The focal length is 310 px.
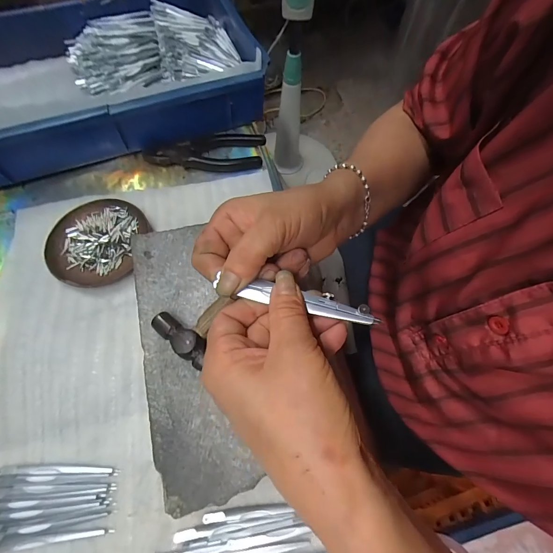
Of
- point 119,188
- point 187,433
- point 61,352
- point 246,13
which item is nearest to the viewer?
point 187,433

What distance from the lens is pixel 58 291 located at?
13.53 inches

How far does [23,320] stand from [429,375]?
1.341ft

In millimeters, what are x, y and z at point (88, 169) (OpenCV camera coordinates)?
(-264, -150, 435)

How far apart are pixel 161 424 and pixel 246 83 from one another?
396 mm

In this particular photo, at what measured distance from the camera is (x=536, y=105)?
7.09 inches

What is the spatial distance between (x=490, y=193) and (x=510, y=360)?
109mm

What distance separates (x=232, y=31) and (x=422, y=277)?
505mm

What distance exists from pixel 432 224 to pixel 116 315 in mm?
326

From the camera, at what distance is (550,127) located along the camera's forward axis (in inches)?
7.05

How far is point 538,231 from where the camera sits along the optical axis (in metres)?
0.178

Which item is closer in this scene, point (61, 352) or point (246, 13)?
point (61, 352)

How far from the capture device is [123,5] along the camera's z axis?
515 millimetres

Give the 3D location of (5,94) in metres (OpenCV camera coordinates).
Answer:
(-0.443, -0.297, 0.508)

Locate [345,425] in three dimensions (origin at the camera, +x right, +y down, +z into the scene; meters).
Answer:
(0.030, 0.065, 0.136)

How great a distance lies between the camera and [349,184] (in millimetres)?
244

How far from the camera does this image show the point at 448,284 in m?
0.239

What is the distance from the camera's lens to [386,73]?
123.7 centimetres

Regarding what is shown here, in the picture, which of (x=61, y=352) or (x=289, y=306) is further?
(x=61, y=352)

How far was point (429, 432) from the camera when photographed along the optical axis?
292 mm

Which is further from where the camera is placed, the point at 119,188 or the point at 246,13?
the point at 246,13

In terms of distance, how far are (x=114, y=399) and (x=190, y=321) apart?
114 mm

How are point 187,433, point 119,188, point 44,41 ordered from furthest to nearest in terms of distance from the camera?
point 44,41 > point 119,188 > point 187,433
